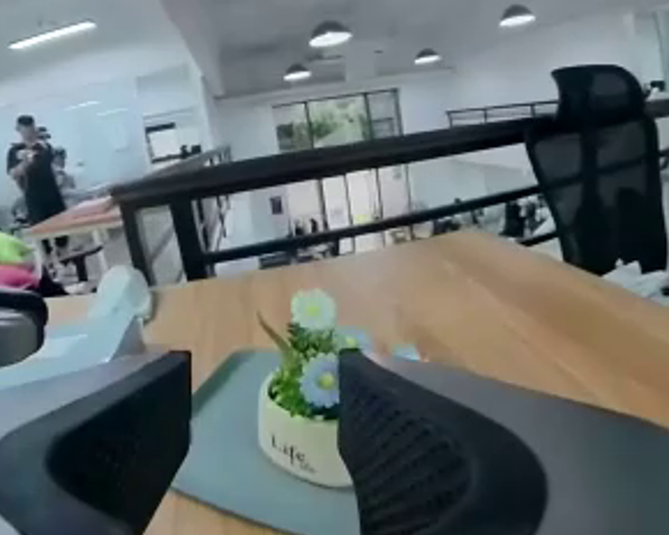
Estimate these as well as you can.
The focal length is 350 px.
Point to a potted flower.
x=303, y=446

